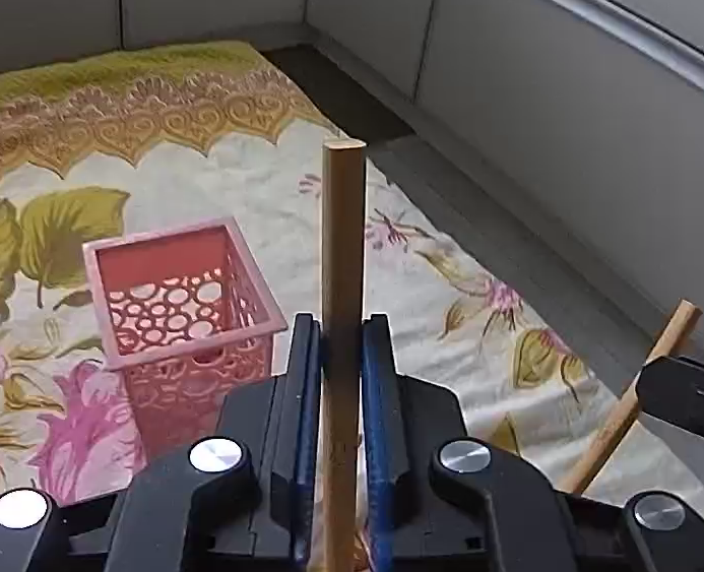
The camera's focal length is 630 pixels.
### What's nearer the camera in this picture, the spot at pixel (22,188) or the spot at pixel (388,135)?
The spot at pixel (22,188)

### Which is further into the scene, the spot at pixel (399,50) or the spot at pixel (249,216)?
The spot at pixel (399,50)

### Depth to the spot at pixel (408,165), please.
108.2 centimeters

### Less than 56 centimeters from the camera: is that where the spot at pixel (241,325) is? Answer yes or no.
Yes

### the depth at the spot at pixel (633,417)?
18.1 centimeters

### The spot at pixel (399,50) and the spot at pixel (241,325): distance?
84.9 centimeters

